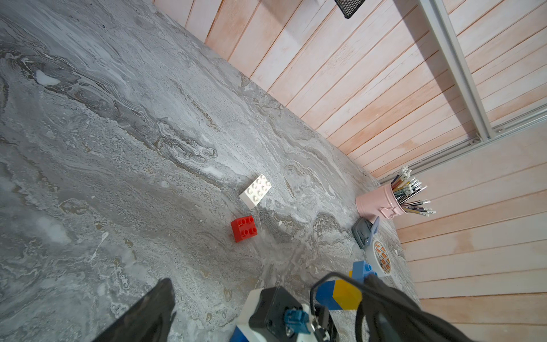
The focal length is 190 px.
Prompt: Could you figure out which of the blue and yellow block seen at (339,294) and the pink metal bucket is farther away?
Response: pink metal bucket

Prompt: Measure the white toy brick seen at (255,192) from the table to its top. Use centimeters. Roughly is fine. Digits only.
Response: 2

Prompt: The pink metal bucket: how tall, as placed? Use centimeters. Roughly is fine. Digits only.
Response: 10

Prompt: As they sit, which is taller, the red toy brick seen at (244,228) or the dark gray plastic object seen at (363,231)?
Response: dark gray plastic object

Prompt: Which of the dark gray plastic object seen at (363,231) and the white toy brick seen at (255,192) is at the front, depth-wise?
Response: white toy brick

